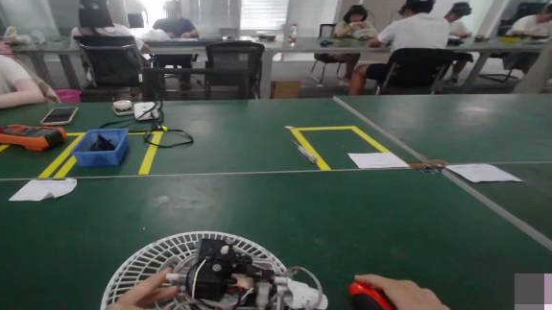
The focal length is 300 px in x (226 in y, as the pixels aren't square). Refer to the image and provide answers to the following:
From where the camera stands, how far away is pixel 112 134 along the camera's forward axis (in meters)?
0.666

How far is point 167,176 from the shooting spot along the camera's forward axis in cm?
59.4

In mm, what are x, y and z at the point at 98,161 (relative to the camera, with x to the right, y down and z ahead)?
(-381, 19, 592)

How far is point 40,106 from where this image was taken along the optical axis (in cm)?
98.9

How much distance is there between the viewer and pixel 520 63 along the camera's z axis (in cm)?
394.5

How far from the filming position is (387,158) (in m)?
0.738

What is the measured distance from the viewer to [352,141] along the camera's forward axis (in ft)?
2.647

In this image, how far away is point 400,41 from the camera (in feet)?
8.135

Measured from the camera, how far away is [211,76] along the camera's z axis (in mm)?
2745

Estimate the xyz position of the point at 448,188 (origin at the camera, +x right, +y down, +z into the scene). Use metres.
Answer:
(0.312, 0.083, 0.634)

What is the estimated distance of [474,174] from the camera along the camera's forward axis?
0.700 metres
